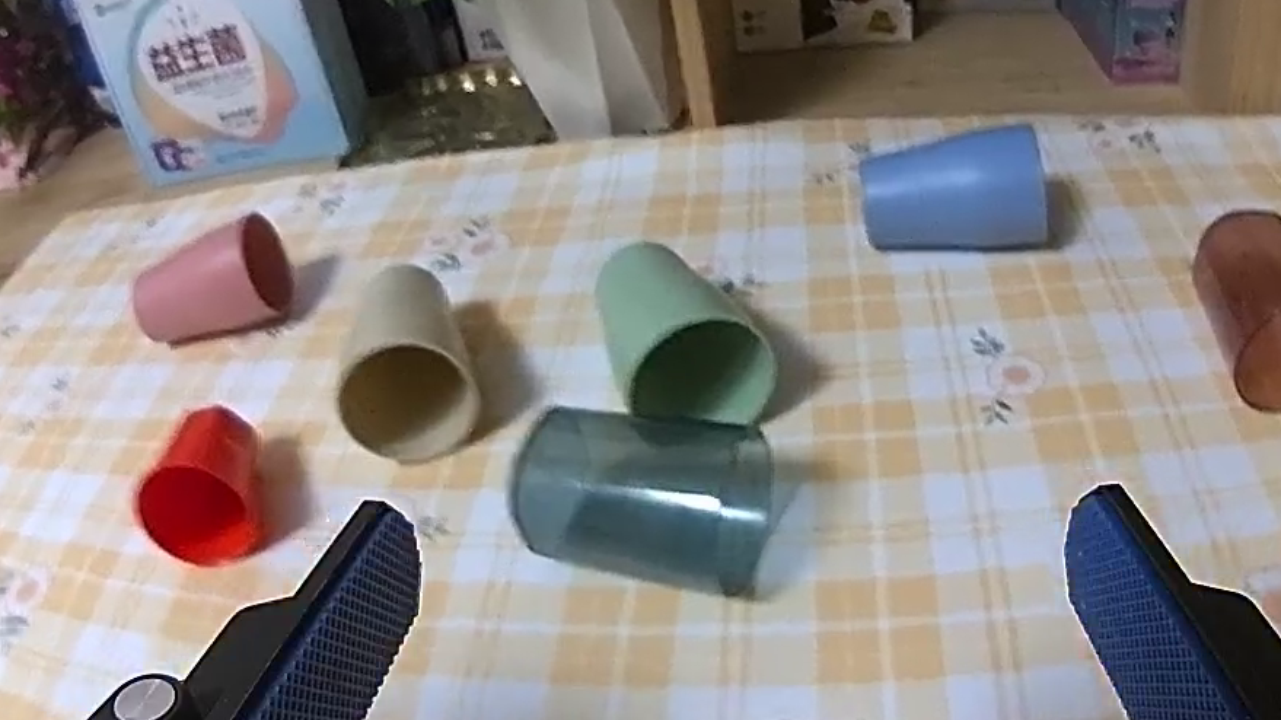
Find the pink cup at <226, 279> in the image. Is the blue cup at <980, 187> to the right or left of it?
right
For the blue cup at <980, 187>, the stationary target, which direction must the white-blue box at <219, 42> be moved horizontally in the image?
right
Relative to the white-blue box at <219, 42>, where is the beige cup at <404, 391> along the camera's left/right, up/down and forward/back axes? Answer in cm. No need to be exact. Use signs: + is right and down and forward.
(31, 28, -27)
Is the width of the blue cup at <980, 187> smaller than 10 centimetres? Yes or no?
Yes
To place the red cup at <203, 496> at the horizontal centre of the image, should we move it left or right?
right
